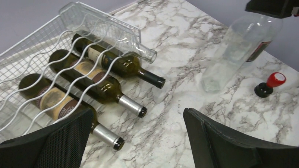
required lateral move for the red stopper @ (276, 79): right
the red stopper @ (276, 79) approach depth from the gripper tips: 198 mm
